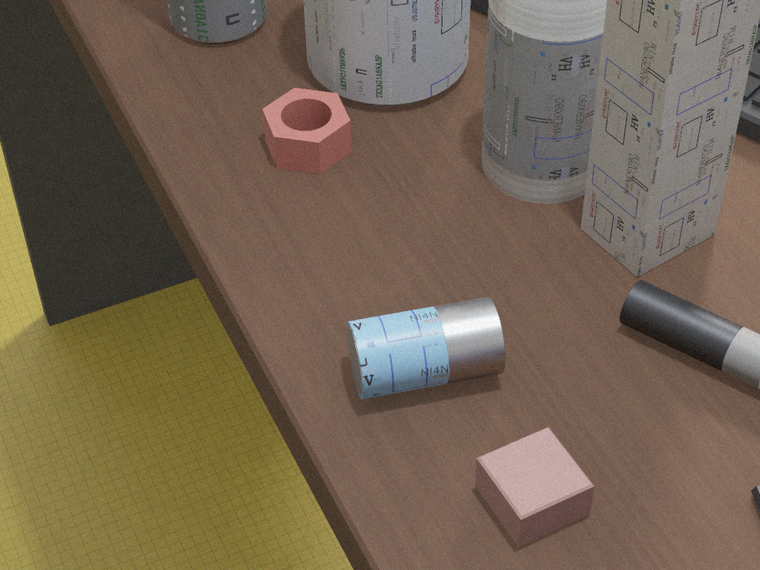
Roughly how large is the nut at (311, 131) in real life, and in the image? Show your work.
True span ~ 4.2 cm
Opposite edges: (264, 131), (350, 131)
Span in the image = 350 - 264 = 86 px
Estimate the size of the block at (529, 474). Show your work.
True span ~ 3.7 cm
Opposite edges: (514, 441), (555, 530)
Span in the image = sqrt((555 - 514)**2 + (530 - 441)**2) = 98 px
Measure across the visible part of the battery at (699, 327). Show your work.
True span ~ 2.0 cm
Opposite edges: (687, 354), (708, 311)
Span in the image = sqrt((708 - 687)**2 + (354 - 311)**2) = 48 px
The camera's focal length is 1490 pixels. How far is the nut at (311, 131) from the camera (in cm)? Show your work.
Distance = focal length * true span / span in the image = 1490 * 4.2 / 86 = 72.8 cm
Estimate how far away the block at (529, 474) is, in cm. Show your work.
Distance = focal length * true span / span in the image = 1490 * 3.7 / 98 = 56.3 cm
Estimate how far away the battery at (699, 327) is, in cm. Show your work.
Distance = focal length * true span / span in the image = 1490 * 2.0 / 48 = 62.1 cm
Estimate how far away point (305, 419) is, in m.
0.621
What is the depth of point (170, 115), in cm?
76.1
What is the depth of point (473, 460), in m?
0.605
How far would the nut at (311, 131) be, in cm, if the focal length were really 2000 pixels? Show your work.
Distance = focal length * true span / span in the image = 2000 * 4.2 / 86 = 97.7 cm
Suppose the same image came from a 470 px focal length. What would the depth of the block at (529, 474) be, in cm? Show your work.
Distance = focal length * true span / span in the image = 470 * 3.7 / 98 = 17.7 cm
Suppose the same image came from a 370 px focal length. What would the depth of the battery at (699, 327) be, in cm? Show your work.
Distance = focal length * true span / span in the image = 370 * 2.0 / 48 = 15.4 cm
